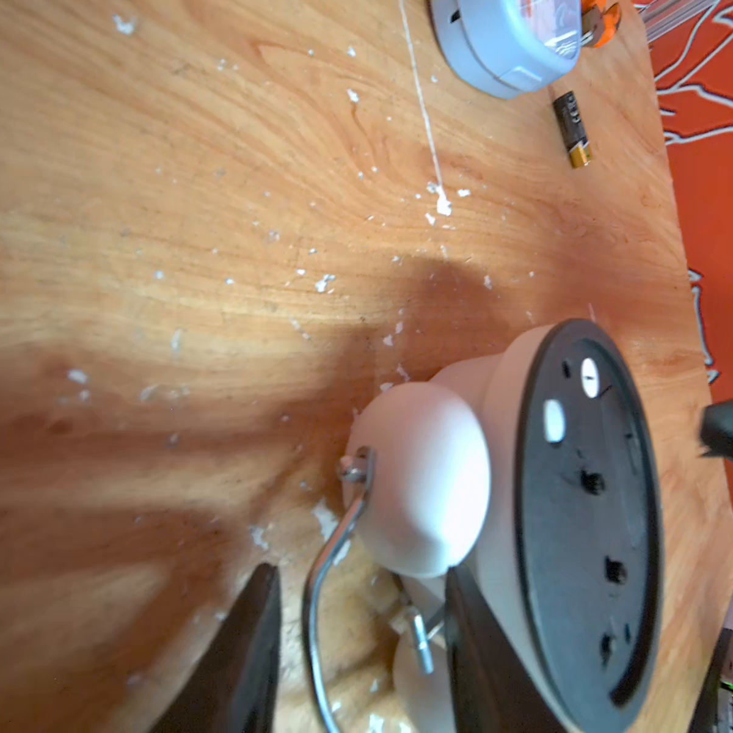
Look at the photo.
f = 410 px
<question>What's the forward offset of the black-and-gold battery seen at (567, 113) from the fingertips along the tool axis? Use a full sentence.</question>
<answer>Counting only the direction the gripper points, the black-and-gold battery seen at (567, 113) is ahead of the jaw tips by 277 millimetres.</answer>
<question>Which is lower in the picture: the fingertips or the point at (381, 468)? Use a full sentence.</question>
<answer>In the picture, the fingertips appear lower than the point at (381, 468).</answer>
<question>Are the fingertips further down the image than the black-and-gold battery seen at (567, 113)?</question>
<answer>Yes.</answer>
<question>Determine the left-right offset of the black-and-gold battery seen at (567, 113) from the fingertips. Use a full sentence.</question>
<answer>To line the gripper up with the black-and-gold battery seen at (567, 113), it needs to move 141 millimetres right.</answer>
